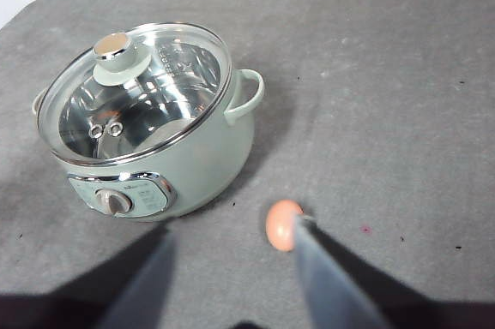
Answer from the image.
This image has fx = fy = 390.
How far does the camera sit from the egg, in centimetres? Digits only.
40.9
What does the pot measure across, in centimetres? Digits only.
22.3
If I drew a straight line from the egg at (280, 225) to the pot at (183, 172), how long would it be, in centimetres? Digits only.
11.7
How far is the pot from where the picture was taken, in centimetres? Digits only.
41.2
